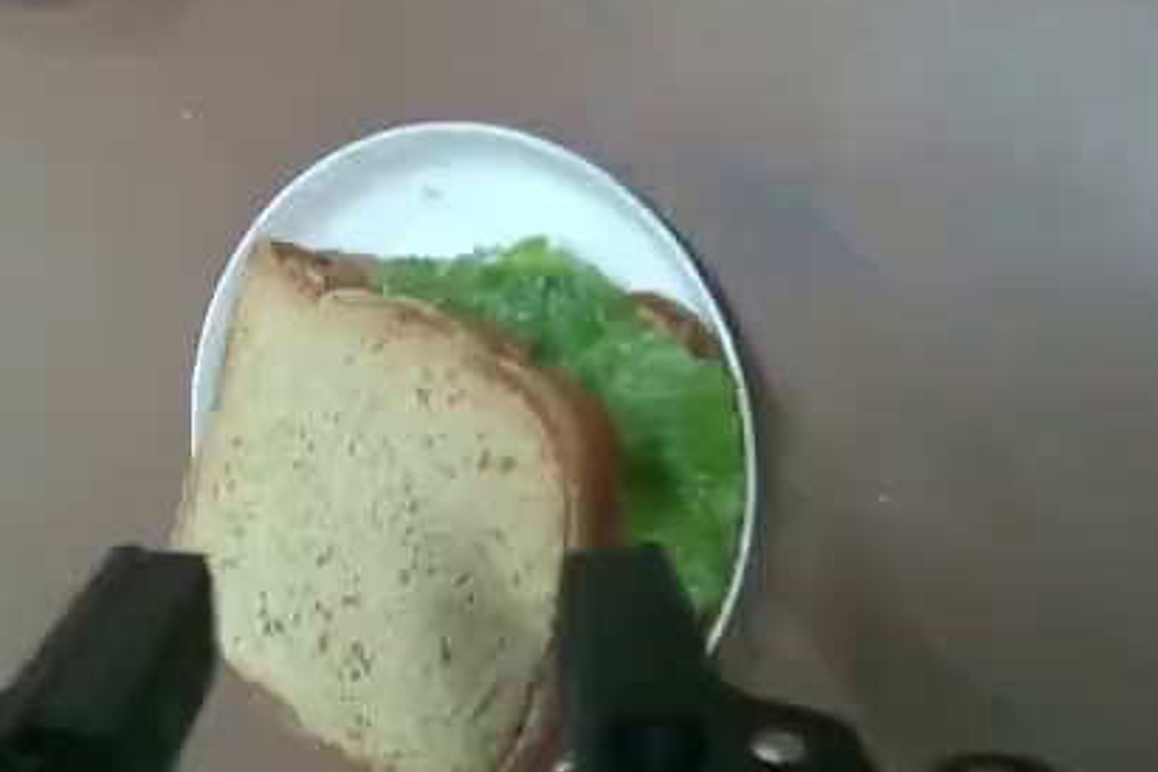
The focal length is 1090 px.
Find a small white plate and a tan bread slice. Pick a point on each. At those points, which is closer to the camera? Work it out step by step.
Small white plate: at (429, 187), depth ≈ 33.1 cm
Tan bread slice: at (398, 477), depth ≈ 25.6 cm
Comparison: 25.6 < 33.1
Closer: tan bread slice
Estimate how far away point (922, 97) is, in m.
0.267
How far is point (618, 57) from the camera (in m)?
0.308
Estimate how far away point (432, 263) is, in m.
0.313
